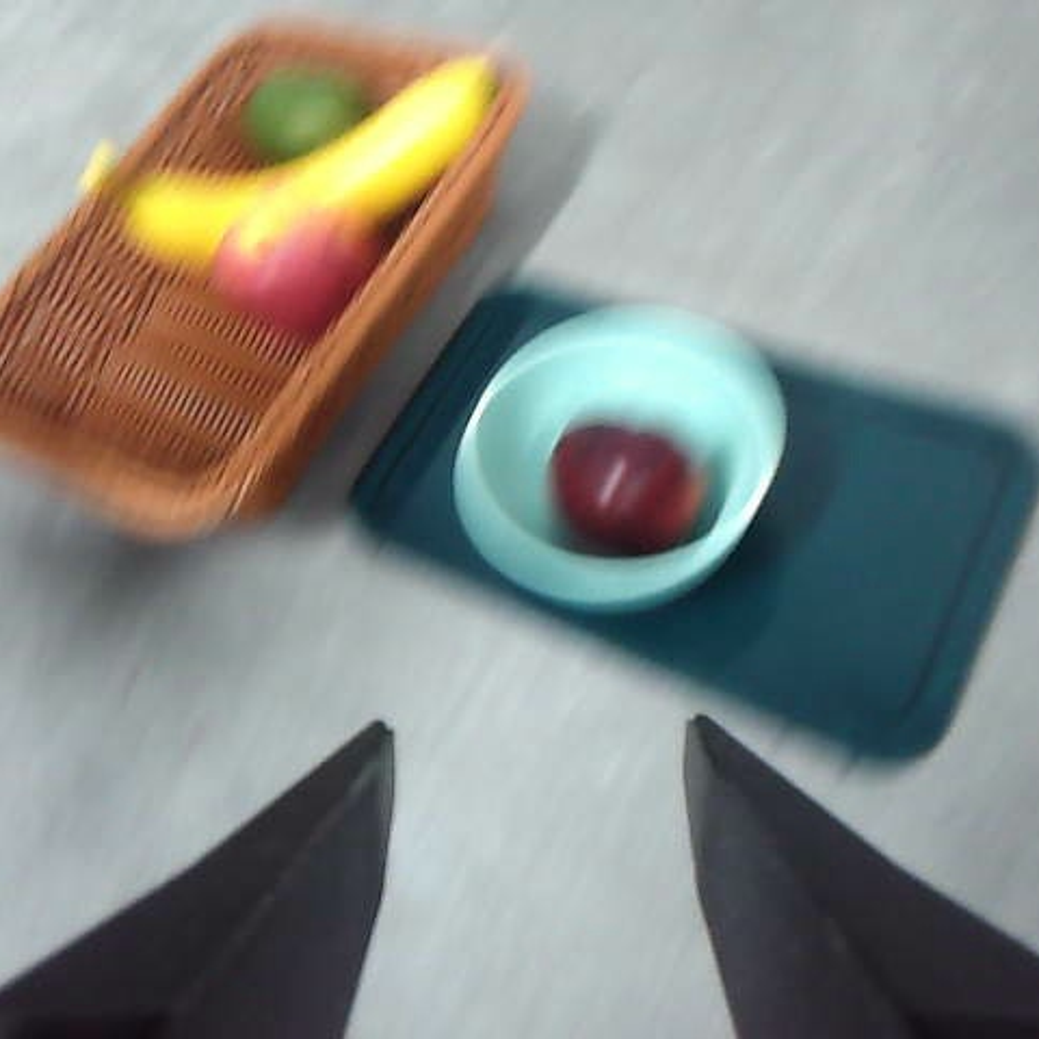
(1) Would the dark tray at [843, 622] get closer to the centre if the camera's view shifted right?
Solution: yes
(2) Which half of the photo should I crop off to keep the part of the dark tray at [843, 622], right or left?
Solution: left
